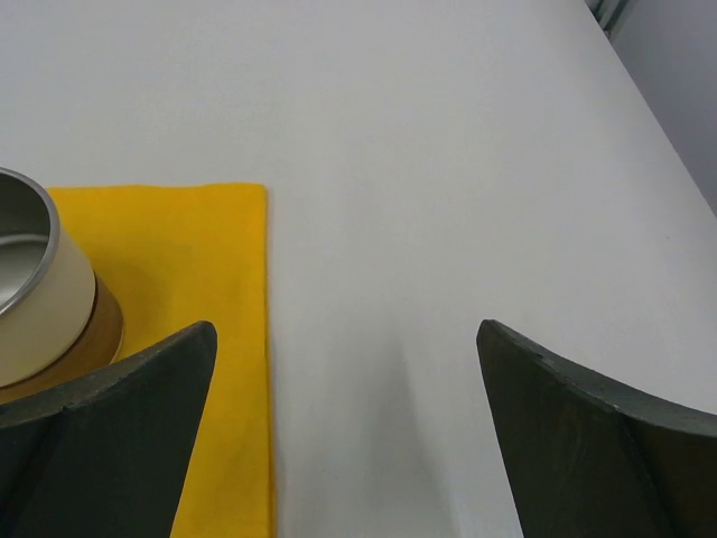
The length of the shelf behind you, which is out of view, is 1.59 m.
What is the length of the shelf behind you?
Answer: The shelf behind me is 1.59 m long.
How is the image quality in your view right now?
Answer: The image is a little soft and dim, but the main shapes are easy to make out.
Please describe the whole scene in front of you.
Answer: I see a mostly bare, pale grey-white surface with a flat yellow piece of material on the left. A round, open container with a cream side and a brown base is partly cut off by the left edge, next to the yellow material. My two dark gripper fingers reach in from the bottom corners.
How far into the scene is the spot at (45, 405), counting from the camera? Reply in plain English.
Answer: 0.080 m from the camera.
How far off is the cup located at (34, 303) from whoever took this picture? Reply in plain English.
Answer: 0.147 m or so.
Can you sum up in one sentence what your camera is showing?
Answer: My two dark gripper fingers are over a pale grey-white surface, with a yellow cloth or mat and part of a cream-coloured, cup-like container on the left.
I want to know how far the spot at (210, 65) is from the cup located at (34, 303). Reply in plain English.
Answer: They're about 0.250 m apart.
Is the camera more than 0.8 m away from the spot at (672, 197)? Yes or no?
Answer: no
